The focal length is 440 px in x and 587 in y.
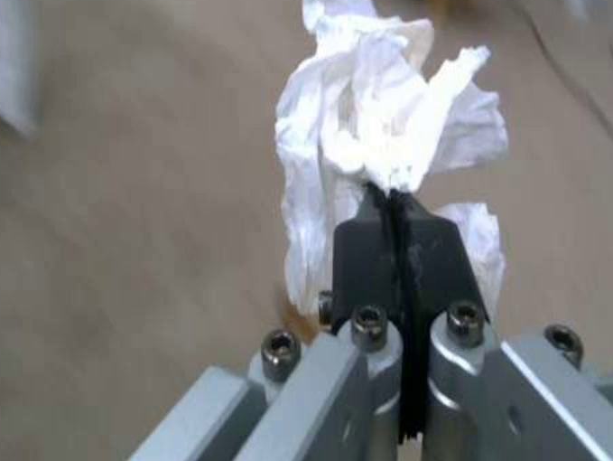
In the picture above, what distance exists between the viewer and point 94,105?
94.1 cm

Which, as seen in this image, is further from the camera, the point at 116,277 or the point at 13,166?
the point at 13,166

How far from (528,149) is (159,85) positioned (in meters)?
0.86

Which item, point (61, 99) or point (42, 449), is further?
point (61, 99)

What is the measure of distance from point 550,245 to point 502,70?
2.135ft

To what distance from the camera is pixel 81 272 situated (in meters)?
0.65

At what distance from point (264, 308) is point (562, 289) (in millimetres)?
492

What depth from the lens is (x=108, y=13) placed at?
1255 mm

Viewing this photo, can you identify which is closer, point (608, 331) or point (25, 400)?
point (25, 400)

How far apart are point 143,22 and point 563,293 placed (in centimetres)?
114.3

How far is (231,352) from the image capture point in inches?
23.00

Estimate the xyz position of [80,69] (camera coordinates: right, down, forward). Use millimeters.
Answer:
(-505, -274, 1031)

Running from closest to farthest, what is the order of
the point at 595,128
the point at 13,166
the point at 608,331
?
1. the point at 608,331
2. the point at 13,166
3. the point at 595,128

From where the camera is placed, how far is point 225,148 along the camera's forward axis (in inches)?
34.67

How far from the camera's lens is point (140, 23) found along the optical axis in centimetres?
123.2

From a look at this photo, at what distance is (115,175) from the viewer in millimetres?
801

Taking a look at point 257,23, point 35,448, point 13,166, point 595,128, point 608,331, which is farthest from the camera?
point 257,23

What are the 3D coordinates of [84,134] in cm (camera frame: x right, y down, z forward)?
(-41.9, -13.8, 87.2)

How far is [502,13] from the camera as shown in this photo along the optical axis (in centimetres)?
164.8

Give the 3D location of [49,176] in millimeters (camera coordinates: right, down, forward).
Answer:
(-432, -69, 783)

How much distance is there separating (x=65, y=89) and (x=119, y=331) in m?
0.56

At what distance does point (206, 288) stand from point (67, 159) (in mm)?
361

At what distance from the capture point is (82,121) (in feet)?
2.95
